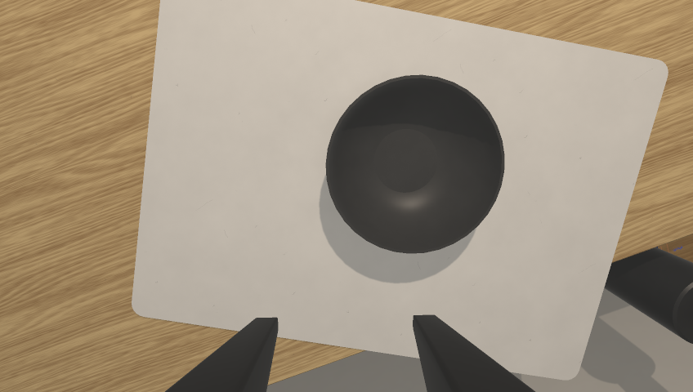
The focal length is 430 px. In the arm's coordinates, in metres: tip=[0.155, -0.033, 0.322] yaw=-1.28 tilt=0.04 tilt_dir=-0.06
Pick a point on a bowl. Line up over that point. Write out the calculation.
Bowl: at (415, 165)
Going straight down, the gripper lands at: (338, 177)
Offset right in the image: about 0.087 m
Offset up in the image: about 0.008 m
Image right, in the arm's axes = (cos(yaw), sin(yaw)) = (cos(-1.28), sin(-1.28)) = (0.287, -0.958)
Image up, in the arm's axes = (-sin(yaw), cos(yaw)) = (0.958, 0.287)
Move = offset right * image right + offset up * image up = 0.087 * (0.287, -0.958) + 0.008 * (0.958, 0.287) = (0.033, -0.081) m
Target = tip + move = (0.155, -0.033) + (0.033, -0.081) = (0.188, -0.114) m
Distance to move = sqrt(0.033^2 + (-0.081)^2) = 0.087 m
Lined up before the move (within 0.02 m)? 0.087 >= 0.02, so no
